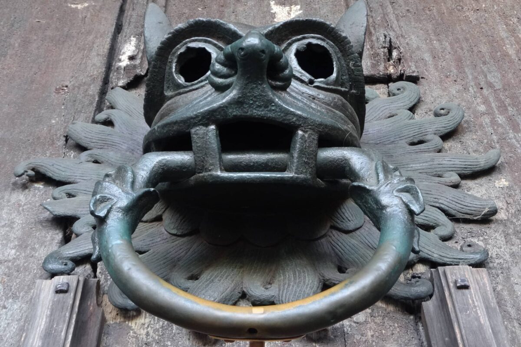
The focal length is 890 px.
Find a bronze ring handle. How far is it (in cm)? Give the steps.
Location: (255, 317)
Opposite edges: (106, 267), (403, 267)
Size in the image = 403 - 106 = 297 px
Real size ~ 27.0 cm
Distance = focal length * real size / size in the image = 890 * 27.0 / 297 = 80.9 cm
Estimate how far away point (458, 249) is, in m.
1.06
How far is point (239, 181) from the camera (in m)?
0.91
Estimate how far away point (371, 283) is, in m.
0.81
